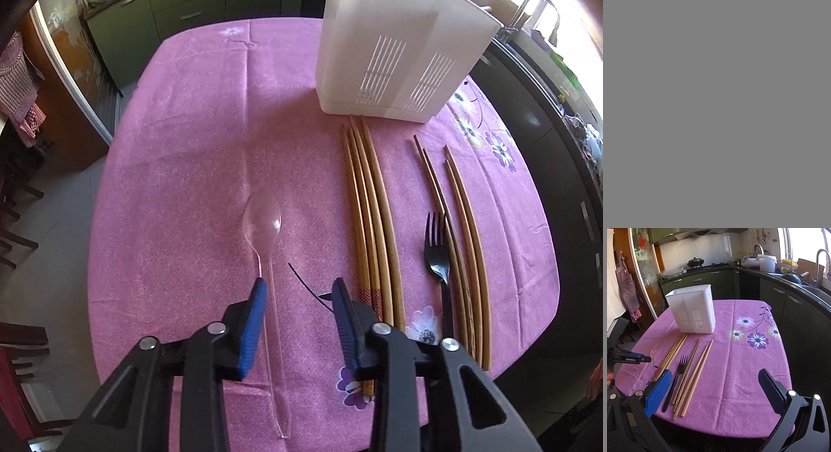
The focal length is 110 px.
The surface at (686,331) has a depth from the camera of 384 millimetres.
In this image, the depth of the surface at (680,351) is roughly 324 millimetres.
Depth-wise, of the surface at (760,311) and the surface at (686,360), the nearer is the surface at (686,360).
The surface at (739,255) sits 1704 millimetres from the camera.
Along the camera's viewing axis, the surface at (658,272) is 1392 millimetres out.
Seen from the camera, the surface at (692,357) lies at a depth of 297 millimetres.
